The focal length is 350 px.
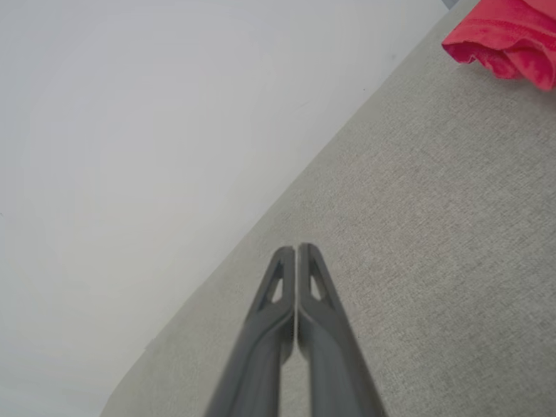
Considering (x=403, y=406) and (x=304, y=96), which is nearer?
(x=403, y=406)

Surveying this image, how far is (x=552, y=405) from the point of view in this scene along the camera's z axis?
13.2 centimetres

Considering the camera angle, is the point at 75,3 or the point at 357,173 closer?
the point at 357,173

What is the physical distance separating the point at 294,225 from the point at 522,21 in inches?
9.67

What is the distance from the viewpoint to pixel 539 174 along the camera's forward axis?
6.93 inches

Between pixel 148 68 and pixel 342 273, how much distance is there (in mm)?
425

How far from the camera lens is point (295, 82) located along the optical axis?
21.04 inches

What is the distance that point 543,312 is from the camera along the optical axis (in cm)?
14.7

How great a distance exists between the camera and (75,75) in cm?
49.9

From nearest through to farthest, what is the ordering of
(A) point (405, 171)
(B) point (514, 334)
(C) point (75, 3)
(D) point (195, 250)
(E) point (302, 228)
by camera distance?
(B) point (514, 334) → (A) point (405, 171) → (E) point (302, 228) → (C) point (75, 3) → (D) point (195, 250)

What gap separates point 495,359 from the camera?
0.15m

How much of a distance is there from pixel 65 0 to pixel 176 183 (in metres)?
0.29

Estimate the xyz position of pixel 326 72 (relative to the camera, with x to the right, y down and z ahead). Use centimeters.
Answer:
(7.4, -20.9, 52.9)

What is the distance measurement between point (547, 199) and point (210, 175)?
0.49 metres

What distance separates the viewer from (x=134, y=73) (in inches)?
19.98

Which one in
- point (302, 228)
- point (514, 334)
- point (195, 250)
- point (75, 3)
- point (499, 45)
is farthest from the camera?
point (195, 250)

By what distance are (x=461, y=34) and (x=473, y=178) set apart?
106mm

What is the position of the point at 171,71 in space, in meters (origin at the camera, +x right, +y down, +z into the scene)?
(-0.157, -0.202, 0.513)

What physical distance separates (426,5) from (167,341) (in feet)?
2.04

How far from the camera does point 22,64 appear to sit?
0.48 m

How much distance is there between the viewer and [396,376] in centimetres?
18.8

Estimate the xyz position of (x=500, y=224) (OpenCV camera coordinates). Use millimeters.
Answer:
(117, 9, 180)
